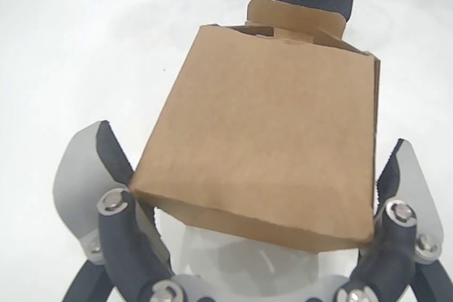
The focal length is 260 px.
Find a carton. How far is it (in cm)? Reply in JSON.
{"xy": [269, 131], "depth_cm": 9.2}
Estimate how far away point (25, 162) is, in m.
0.17
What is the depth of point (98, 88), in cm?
19.9
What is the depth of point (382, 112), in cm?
19.7
